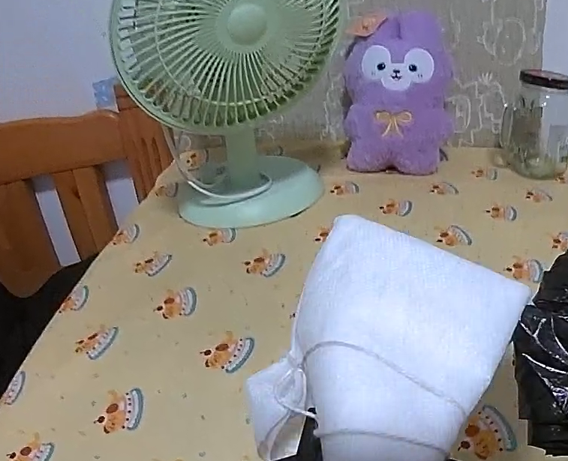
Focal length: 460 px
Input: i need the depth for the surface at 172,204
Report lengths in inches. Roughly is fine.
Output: Approximately 22 inches.
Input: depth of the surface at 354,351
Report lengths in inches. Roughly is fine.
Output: Approximately 4 inches.
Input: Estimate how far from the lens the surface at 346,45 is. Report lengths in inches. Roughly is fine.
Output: Approximately 24 inches.
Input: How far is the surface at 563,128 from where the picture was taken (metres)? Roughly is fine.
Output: Approximately 0.50 metres.
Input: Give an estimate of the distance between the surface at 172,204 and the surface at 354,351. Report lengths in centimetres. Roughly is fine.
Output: Approximately 49 centimetres.
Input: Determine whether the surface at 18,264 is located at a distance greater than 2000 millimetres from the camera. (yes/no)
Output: No.
